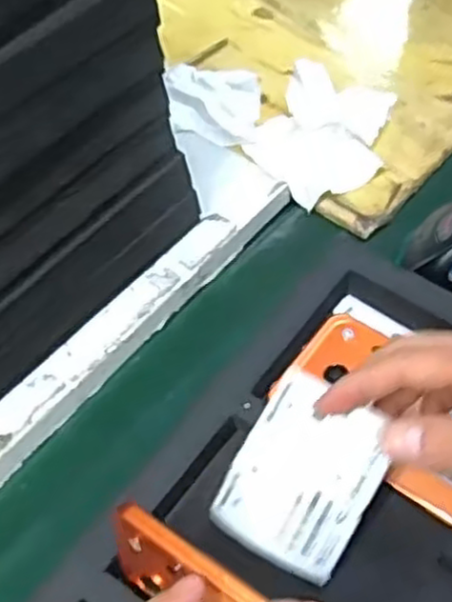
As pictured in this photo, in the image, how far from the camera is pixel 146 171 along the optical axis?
47.0 centimetres

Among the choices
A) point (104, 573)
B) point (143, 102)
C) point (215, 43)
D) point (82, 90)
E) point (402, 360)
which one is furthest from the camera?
point (215, 43)

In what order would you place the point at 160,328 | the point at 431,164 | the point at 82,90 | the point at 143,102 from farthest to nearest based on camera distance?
the point at 431,164, the point at 160,328, the point at 143,102, the point at 82,90

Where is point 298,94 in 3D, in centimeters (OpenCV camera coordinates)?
(6.0, -16.2, 58.4)

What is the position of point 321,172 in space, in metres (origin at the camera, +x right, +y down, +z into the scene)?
(0.074, -0.096, 0.553)

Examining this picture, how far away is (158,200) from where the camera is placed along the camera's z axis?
490 mm

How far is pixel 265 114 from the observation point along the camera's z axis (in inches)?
24.02

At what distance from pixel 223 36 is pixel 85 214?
0.957ft

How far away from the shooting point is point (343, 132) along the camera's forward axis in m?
0.567

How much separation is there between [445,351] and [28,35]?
237 millimetres

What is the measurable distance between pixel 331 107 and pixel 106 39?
0.771 ft

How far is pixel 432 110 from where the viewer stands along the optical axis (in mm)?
581

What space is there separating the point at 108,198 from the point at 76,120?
6.6 centimetres

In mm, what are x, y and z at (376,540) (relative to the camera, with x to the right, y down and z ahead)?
(76, 122, 357)

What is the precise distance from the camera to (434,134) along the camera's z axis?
567mm

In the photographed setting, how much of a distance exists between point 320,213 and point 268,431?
0.749 feet

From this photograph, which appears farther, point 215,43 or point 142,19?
point 215,43

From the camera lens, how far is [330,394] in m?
0.334

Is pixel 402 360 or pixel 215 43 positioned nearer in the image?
pixel 402 360

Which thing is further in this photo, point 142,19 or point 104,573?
point 142,19

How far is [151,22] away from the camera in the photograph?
40.0cm

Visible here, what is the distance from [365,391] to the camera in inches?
12.71

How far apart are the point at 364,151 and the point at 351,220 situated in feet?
0.203
